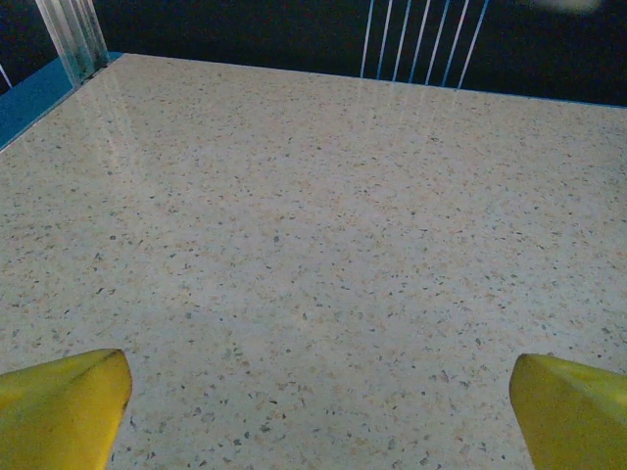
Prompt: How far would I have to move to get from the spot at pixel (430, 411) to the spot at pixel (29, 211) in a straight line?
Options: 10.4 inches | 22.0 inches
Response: 10.4 inches

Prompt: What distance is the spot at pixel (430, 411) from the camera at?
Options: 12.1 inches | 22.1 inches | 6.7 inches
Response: 6.7 inches

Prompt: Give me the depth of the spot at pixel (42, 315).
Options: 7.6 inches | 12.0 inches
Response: 7.6 inches

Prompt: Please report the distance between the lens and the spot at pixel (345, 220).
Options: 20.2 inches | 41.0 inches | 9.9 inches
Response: 9.9 inches

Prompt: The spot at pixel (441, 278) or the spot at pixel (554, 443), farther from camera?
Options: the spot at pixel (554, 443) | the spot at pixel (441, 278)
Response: the spot at pixel (441, 278)

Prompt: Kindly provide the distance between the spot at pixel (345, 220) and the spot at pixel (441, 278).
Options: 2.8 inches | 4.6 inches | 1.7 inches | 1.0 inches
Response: 2.8 inches

